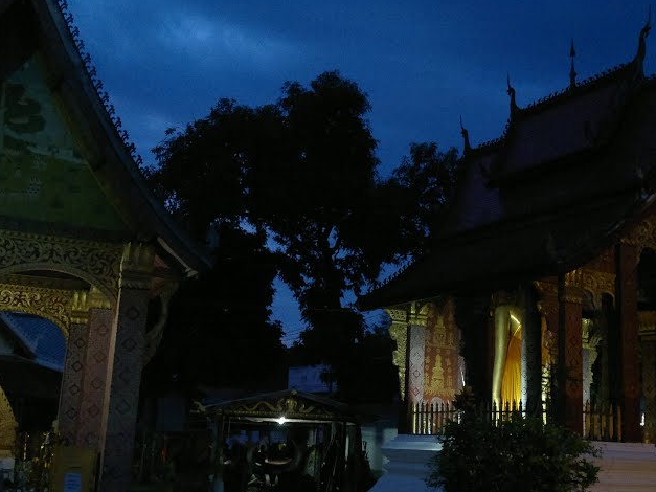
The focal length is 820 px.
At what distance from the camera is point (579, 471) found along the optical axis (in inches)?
386

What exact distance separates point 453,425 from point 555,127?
9041 mm

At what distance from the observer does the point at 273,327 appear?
29.4 meters

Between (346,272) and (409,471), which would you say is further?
(346,272)

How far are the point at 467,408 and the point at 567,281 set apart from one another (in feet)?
9.01

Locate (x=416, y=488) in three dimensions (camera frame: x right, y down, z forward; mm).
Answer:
(1661, 4511, 15233)

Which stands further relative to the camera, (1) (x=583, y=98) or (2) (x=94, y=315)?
(1) (x=583, y=98)

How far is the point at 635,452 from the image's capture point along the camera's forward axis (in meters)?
12.5

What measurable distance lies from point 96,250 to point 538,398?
23.2ft

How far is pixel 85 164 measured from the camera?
420 inches

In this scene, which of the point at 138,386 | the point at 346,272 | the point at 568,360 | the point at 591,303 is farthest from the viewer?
the point at 346,272

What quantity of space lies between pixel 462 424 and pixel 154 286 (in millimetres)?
4869

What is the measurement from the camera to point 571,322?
13.1 metres

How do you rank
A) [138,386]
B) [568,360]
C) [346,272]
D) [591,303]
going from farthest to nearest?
[346,272]
[591,303]
[568,360]
[138,386]

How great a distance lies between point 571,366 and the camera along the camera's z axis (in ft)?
41.9

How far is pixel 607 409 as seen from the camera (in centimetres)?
1324

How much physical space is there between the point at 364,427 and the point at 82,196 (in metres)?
16.9

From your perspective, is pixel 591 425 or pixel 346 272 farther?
pixel 346 272

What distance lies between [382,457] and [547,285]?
12.6m

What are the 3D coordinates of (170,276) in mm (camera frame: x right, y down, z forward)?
(-2205, 432, 11623)

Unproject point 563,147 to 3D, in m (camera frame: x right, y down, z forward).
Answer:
(4.71, -1.98, 16.13)

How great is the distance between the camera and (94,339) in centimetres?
1280

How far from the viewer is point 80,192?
34.5 ft
